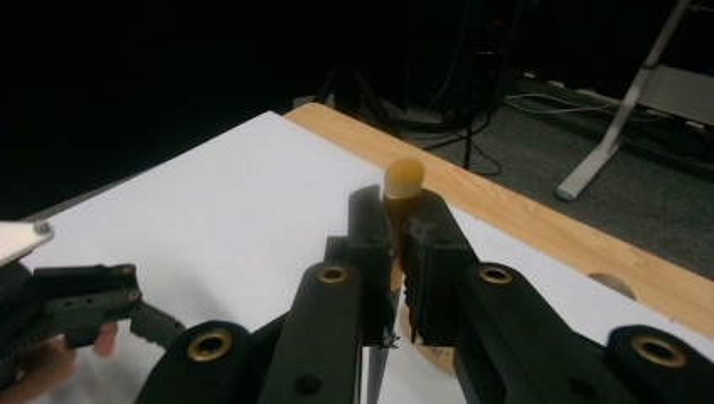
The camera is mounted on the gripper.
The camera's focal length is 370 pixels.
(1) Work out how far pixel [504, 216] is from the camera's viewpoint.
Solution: 46.5 cm
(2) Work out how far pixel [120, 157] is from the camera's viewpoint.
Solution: 112.2 cm
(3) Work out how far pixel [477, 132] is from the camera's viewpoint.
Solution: 166.5 cm
